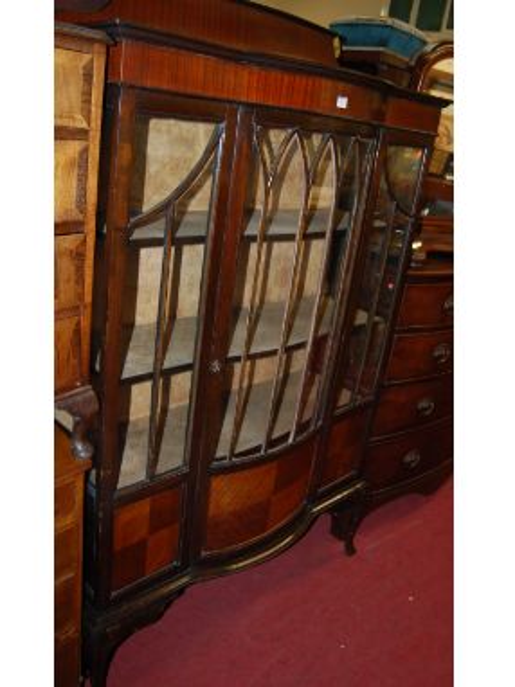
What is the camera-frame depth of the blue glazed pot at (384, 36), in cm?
197.7
